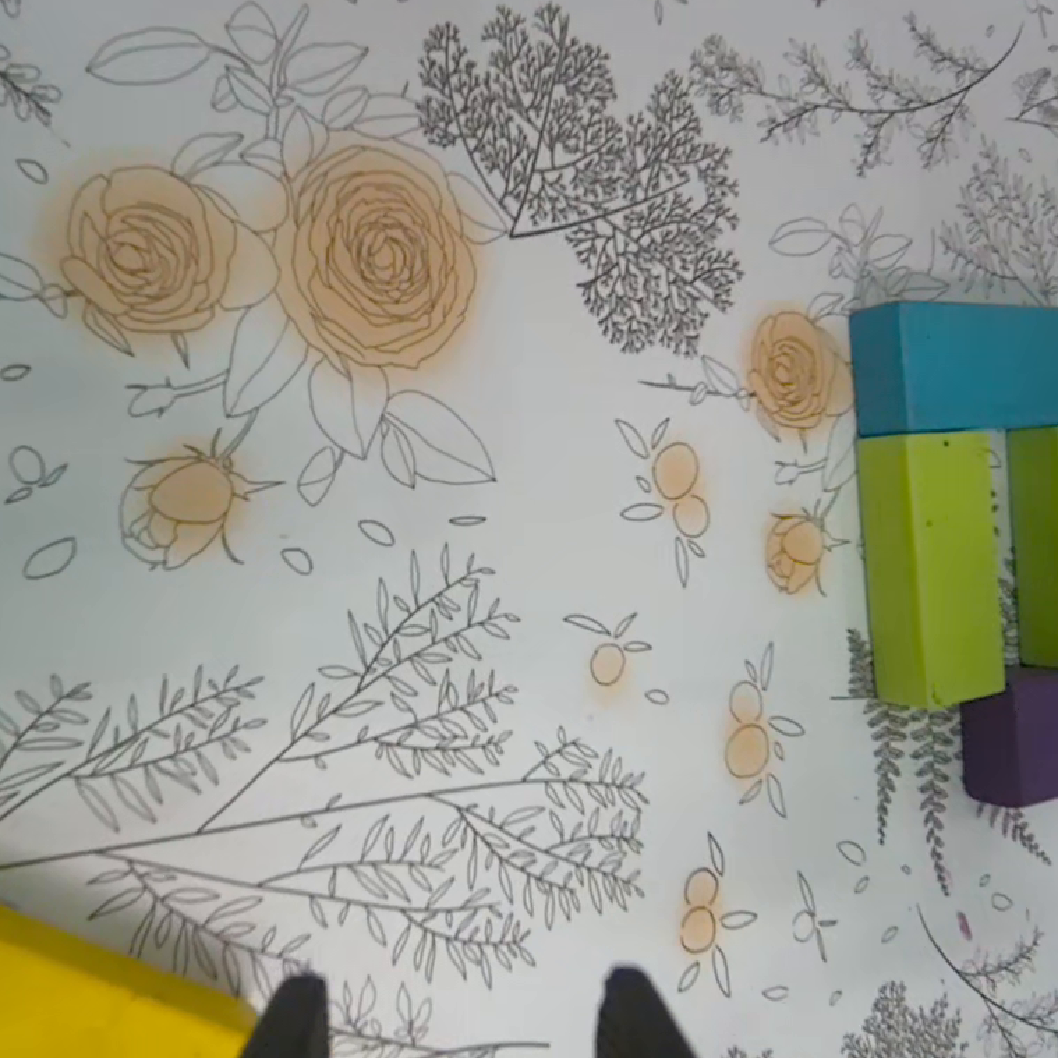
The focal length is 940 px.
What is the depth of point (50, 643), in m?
0.145
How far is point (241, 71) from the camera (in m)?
0.163
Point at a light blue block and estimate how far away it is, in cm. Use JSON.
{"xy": [951, 364], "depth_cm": 22.6}
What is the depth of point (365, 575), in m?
0.169
